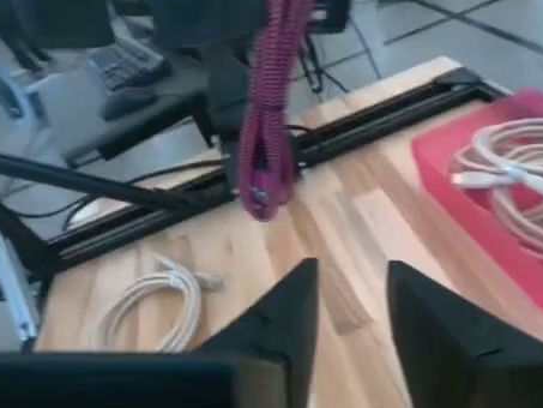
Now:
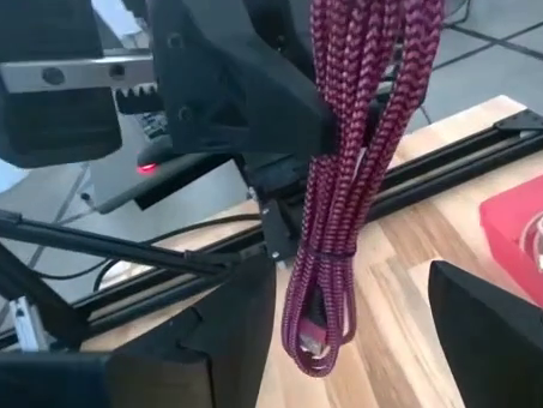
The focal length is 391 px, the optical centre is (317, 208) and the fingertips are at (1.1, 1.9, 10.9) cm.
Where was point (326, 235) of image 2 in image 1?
[264, 88]
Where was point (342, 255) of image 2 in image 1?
[276, 106]
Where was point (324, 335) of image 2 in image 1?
[267, 179]
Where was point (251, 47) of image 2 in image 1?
out of view
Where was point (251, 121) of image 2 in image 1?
[209, 13]
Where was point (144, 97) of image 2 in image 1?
[130, 3]
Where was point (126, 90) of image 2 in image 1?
out of view
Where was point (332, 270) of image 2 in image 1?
[270, 120]
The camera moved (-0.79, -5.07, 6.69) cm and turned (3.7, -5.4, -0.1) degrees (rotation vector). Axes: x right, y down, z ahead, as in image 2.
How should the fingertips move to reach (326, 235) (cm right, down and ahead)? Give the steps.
In image 1: (264, 88)
Lens distortion: small
With the camera's turn undone = (264, 88) rotated by (-3.7, 5.4, 0.1) degrees = (302, 116)
Parallax in y = 116 - 235 = -119 px
Pixels from centre = 116 - 208 = -92 px
Depth = (focal length * move down - pixels from centre * move ahead) / parallax = (391 * (-5.07) - (-92) * 6.69) / (-119) = (-1982.37 - (-615.48)) / (-119) = -1366.89 / (-119) = 11.5 cm
Right of the camera = (x - centre x) * depth / focal length = (326 - 317) * 11.5 / 391 = 0.3 cm
Down from the camera = (y - centre y) * depth / focal length = (235 - 208) * 11.5 / 391 = 0.8 cm
From the fingertips = (right, down, depth) - fingertips = (0.3, 0.8, 11.5) - (1.1, 1.9, 10.9) = (-0.8, -1.1, 0.6) cm
Between the fingers? maybe
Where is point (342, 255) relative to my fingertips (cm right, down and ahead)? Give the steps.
In image 1: (276, 106)
Lens distortion: small
With the camera's turn undone = (276, 106) rotated by (-3.7, 5.4, 0.1) degrees = (313, 133)
Parallax in y = 133 - 255 = -122 px
Pixels from centre = 133 - 208 = -75 px
Depth = (focal length * move down - pixels from centre * move ahead) / parallax = (391 * (-5.07) - (-75) * 6.69) / (-122) = (-1982.37 - (-501.75)) / (-122) = -1480.62 / (-122) = 12.1 cm
Right of the camera = (x - centre x) * depth / focal length = (342 - 317) * 12.1 / 391 = 0.8 cm
Down from the camera = (y - centre y) * depth / focal length = (255 - 208) * 12.1 / 391 = 1.5 cm
From the fingertips = (right, down, depth) - fingertips = (0.8, 1.5, 12.1) - (1.1, 1.9, 10.9) = (-0.3, -0.4, 1.2) cm
Between the fingers? maybe
